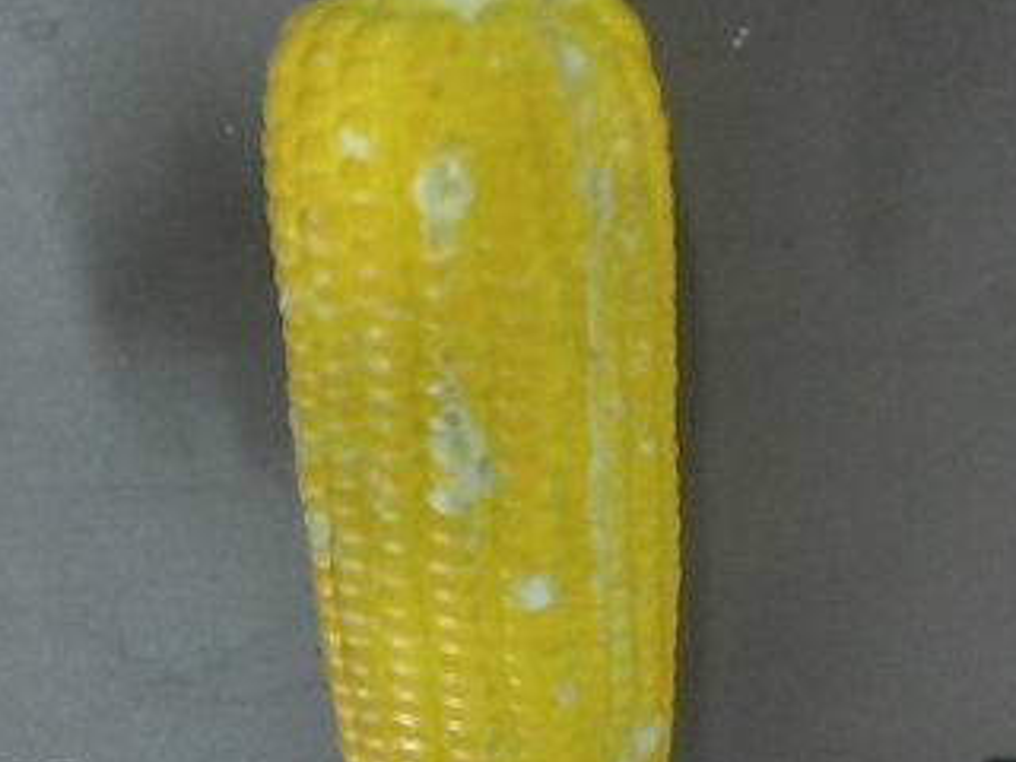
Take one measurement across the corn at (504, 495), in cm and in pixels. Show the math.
Actual size ≈ 4.2 cm
Endpoints: (307, 509), (675, 484)
Apparent size = √((675 - 307)² + (509 - 484)²) = 369 px
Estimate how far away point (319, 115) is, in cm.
14.9
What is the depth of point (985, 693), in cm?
21.2
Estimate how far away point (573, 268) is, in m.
0.150
